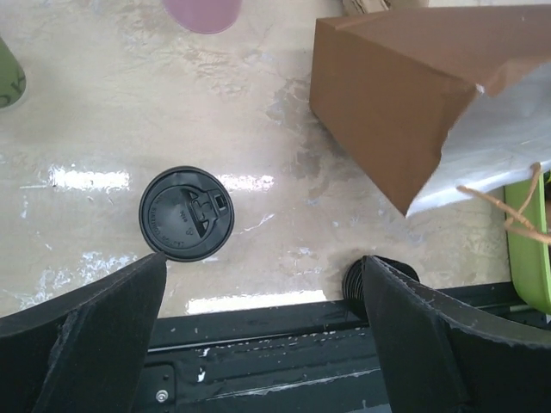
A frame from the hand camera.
(1) From where this photo was taken, how far away is pixel 493,224?
Solution: 570 mm
(2) Does the takeout coffee at 187,214 appear deeper in the image than pixel 441,230? (yes/no)
Solution: No
(3) Out of pixel 114,88 and pixel 535,303, which one is the farther away?
Solution: Pixel 535,303
(4) Tell me if pixel 431,222 is farther away than pixel 225,103. (yes/no)
Solution: Yes
(5) Length of the straight line joining the takeout coffee at 187,214 and pixel 493,224?
Solution: 522 mm
(6) Please verify whether the lens is less than 190 mm from pixel 166,39. (yes/no)
Solution: No
